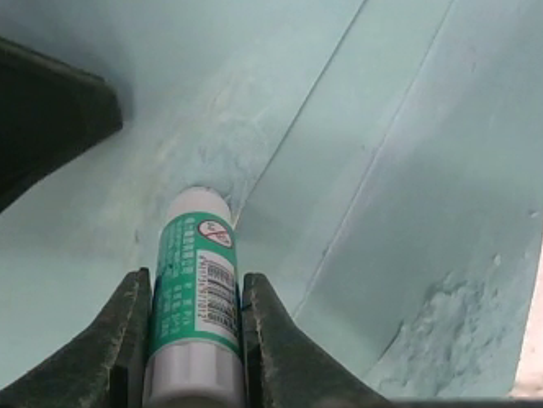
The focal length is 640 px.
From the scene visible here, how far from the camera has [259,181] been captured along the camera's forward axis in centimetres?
17.3

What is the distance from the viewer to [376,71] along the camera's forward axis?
0.162 metres

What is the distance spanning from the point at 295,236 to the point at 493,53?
6.9 cm

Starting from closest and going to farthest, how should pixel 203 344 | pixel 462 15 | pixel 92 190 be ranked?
pixel 203 344 → pixel 462 15 → pixel 92 190

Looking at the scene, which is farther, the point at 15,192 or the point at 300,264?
the point at 300,264

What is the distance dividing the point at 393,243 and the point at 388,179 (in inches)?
0.74

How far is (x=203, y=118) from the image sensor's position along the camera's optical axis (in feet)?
0.552

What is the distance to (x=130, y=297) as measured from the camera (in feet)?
0.405

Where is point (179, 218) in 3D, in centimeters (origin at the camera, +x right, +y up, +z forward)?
(-2.3, -0.4, 15.7)

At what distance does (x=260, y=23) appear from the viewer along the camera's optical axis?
159 mm

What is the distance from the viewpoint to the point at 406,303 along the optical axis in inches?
7.28

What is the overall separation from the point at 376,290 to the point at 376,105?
53mm

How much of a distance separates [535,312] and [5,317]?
0.157m

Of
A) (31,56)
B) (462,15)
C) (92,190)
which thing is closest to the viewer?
(31,56)

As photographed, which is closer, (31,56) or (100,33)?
(31,56)

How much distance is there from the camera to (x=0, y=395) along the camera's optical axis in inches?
3.11

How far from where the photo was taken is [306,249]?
18.0cm

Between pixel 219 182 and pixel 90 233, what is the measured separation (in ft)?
0.136

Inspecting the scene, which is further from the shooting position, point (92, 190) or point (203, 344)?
point (92, 190)

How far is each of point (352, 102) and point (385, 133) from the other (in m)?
0.012

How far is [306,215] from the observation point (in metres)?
0.176

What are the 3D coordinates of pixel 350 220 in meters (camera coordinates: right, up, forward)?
(0.021, -0.004, 0.177)

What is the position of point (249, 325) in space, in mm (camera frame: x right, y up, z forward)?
(-4, -23, 122)
